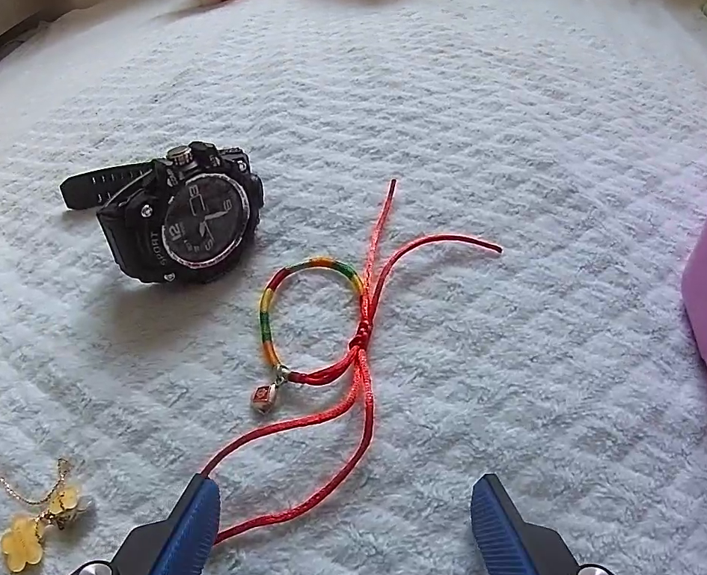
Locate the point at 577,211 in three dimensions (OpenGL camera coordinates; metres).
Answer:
(0.099, 0.038, -0.188)

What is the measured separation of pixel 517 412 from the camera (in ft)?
0.421

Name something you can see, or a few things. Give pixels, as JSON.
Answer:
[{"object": "red cord bracelet", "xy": [336, 347]}]

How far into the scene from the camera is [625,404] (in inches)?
5.00

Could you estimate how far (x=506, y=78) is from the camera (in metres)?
0.281

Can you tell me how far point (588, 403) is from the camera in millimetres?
128

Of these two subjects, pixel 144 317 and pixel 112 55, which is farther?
pixel 112 55

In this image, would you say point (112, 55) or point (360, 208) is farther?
point (112, 55)

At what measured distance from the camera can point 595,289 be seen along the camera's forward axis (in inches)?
6.25

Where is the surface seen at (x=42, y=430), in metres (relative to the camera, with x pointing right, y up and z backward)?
(-0.114, -0.046, -0.133)

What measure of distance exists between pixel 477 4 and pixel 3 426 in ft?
1.741

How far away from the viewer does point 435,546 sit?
10.5 cm

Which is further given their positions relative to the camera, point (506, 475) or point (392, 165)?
point (392, 165)

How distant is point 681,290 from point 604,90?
198 millimetres

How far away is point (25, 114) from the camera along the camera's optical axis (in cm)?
36.3

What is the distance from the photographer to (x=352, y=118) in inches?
9.74

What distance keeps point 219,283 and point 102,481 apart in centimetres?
8.5

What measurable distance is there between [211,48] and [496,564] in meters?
0.430
